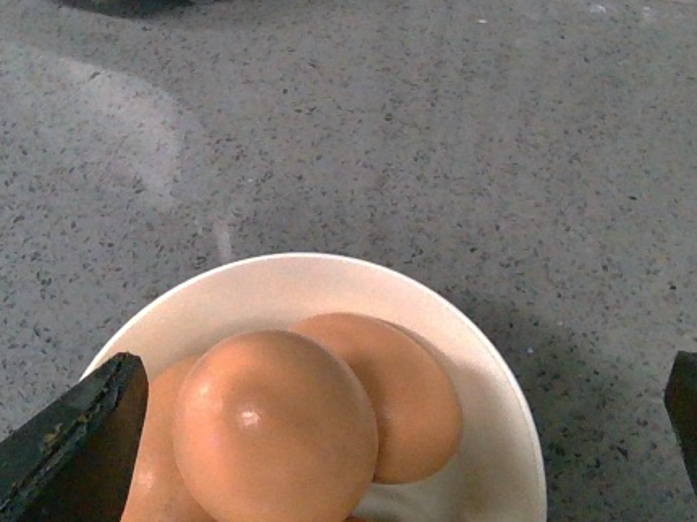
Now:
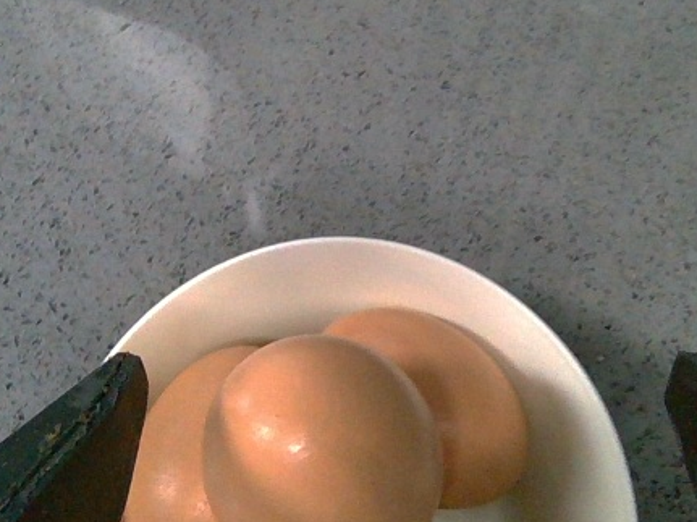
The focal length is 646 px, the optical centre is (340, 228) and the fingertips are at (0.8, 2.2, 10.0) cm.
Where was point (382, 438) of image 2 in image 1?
[321, 410]
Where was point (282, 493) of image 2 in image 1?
[240, 457]
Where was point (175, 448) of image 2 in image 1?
[153, 438]
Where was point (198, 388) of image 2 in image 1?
[170, 388]
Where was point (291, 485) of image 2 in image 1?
[247, 450]
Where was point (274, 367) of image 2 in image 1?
[230, 356]
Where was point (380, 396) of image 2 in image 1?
[320, 376]
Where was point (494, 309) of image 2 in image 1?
[429, 311]
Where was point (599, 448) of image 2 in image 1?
[517, 427]
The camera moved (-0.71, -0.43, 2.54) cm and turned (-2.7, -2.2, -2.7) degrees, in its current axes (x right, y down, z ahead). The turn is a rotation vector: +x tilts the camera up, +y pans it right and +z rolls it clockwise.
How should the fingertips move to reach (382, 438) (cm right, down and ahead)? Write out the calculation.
Match in image 1: (321, 410)
Lens distortion: small
With the camera's turn undone = (321, 410) rotated by (2.7, 2.2, 2.7) degrees = (338, 377)
Parallax in y = 377 - 438 = -61 px
Pixels from centre = 377 - 228 = 149 px
Depth = (focal length × move down - pixels from centre × move ahead) / parallax = (646 × (-0.43) - 149 × 2.54) / (-61) = (-277.78 - 378.46) / (-61) = -656.24 / (-61) = 10.8 cm
Right of the camera = (x - centre x) × depth / focal length = (382 - 340) × 10.8 / 646 = 0.7 cm
Down from the camera = (y - centre y) × depth / focal length = (438 - 228) × 10.8 / 646 = 3.5 cm
Offset = (right, down, depth) - fingertips = (0.7, 3.5, 10.8) - (0.8, 2.2, 10.0) = (-0.1, 1.3, 0.8) cm
Would closing now pinch that exact spot? maybe
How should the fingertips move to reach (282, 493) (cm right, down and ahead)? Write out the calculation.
Match in image 1: (240, 457)
Lens distortion: small
With the camera's turn undone = (240, 457) rotated by (2.7, 2.2, 2.7) degrees = (257, 418)
Parallax in y = 418 - 493 = -75 px
Pixels from centre = 418 - 228 = 190 px
Depth = (focal length × move down - pixels from centre × move ahead) / parallax = (646 × (-0.43) - 190 × 2.54) / (-75) = (-277.78 - 482.6) / (-75) = -760.38 / (-75) = 10.1 cm
Right of the camera = (x - centre x) × depth / focal length = (282 - 340) × 10.1 / 646 = -0.9 cm
Down from the camera = (y - centre y) × depth / focal length = (493 - 228) × 10.1 / 646 = 4.1 cm
Offset = (right, down, depth) - fingertips = (-0.9, 4.1, 10.1) - (0.8, 2.2, 10.0) = (-1.7, 1.9, 0.1) cm
Would closing now pinch that exact spot? maybe
